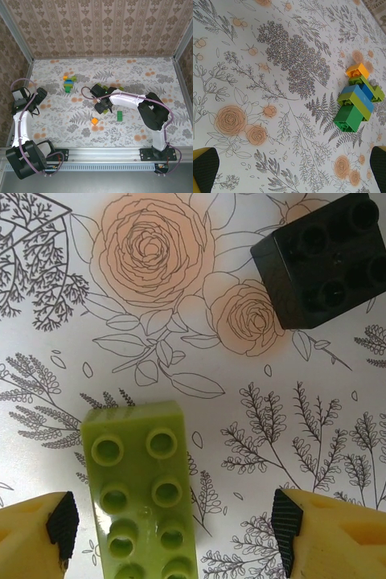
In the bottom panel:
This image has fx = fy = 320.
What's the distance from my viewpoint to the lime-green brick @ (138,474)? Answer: 97mm
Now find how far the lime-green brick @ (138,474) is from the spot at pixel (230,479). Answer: 43mm
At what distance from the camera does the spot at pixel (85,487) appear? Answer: 115mm
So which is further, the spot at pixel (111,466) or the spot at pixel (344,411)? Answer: The spot at pixel (344,411)
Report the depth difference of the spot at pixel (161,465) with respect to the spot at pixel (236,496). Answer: -28mm
